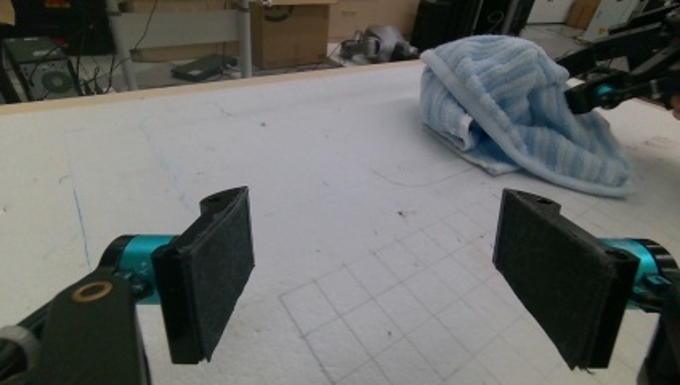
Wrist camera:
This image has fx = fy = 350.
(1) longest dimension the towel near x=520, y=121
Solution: Around 16.2 centimetres long.
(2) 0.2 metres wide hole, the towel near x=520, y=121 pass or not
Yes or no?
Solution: Yes
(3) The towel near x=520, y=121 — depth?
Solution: Approximately 29.6 centimetres.
